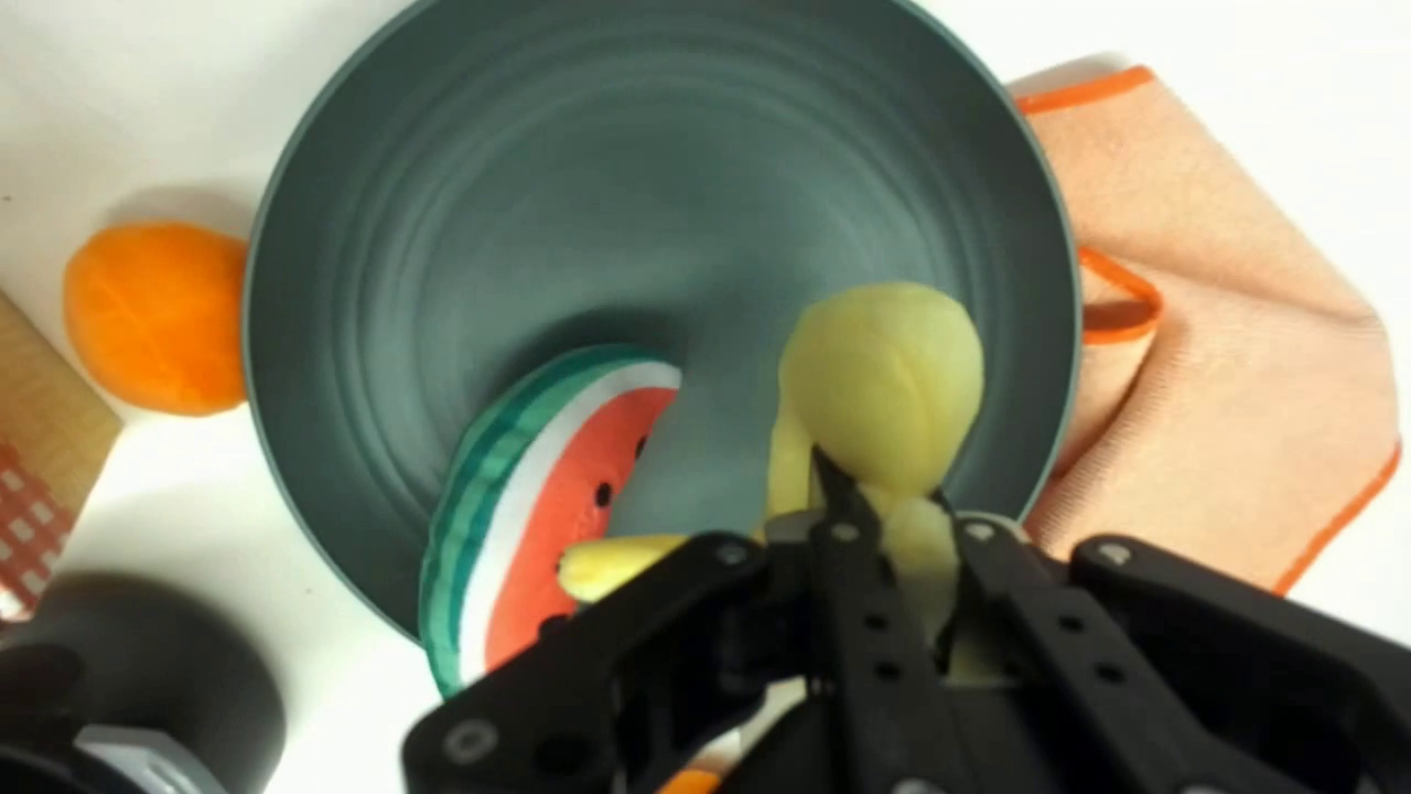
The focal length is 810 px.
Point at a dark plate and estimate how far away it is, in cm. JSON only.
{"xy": [661, 188], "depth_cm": 25.1}
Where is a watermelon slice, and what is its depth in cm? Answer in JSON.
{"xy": [541, 507], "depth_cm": 20.0}
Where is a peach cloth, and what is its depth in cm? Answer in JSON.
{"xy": [1246, 352], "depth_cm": 25.1}
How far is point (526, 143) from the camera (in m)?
0.24
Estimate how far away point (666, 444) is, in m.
0.28
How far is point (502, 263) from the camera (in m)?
0.26
